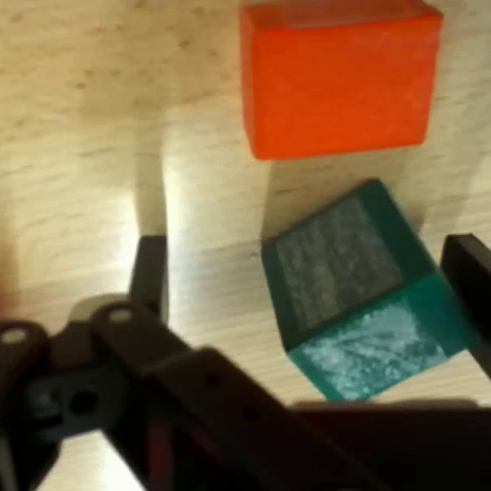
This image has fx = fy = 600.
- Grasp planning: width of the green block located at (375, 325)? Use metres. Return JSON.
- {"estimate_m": 0.036}
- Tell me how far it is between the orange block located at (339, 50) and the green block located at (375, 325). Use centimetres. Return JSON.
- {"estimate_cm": 5.6}
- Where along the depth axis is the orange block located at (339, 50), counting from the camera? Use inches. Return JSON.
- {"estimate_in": 4.5}
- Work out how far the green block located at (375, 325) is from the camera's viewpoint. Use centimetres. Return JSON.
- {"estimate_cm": 12.5}
